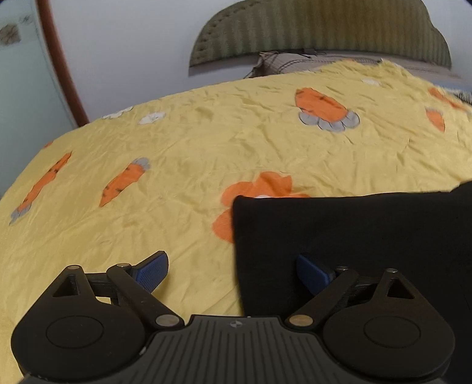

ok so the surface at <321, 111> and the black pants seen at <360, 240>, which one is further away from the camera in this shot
The surface at <321, 111>

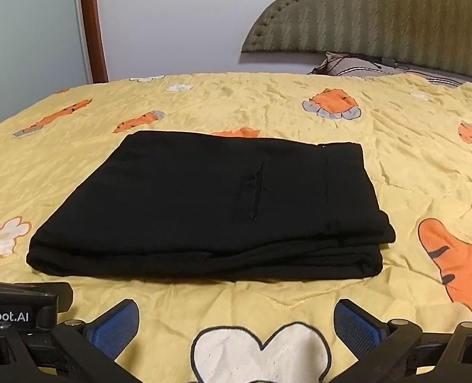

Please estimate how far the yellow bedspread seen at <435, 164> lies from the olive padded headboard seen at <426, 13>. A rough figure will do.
122 cm

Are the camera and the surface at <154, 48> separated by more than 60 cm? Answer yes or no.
Yes

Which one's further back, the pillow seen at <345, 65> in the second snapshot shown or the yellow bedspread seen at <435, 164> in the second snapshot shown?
The pillow

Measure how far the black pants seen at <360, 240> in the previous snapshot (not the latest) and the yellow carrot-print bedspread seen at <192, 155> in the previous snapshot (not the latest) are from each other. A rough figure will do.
23 cm

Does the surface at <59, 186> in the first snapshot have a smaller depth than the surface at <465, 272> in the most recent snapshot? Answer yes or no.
No

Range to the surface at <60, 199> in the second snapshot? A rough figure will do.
31 cm

